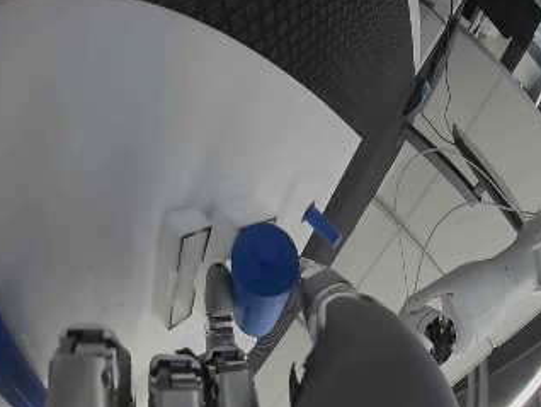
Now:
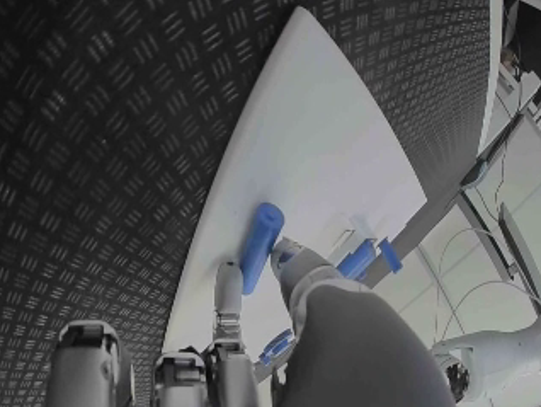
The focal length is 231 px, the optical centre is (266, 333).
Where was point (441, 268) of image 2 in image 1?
[403, 210]
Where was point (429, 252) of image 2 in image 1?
[386, 197]
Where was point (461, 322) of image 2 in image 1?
[435, 259]
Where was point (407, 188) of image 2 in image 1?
[316, 124]
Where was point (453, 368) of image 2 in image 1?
[434, 324]
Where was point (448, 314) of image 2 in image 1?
[418, 255]
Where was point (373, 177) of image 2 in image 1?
[214, 125]
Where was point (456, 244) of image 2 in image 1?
[409, 177]
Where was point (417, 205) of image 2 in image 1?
[353, 149]
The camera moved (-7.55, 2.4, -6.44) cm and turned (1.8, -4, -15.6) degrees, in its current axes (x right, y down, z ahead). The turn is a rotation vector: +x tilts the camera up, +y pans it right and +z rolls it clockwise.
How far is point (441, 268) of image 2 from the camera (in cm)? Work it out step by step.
Same point in image 1: (403, 210)
Lens distortion: too large to triangulate
Estimated depth ≈ 121.4 cm
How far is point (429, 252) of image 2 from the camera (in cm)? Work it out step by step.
Same point in image 1: (386, 197)
Lens distortion: too large to triangulate
Estimated depth ≈ 124.0 cm
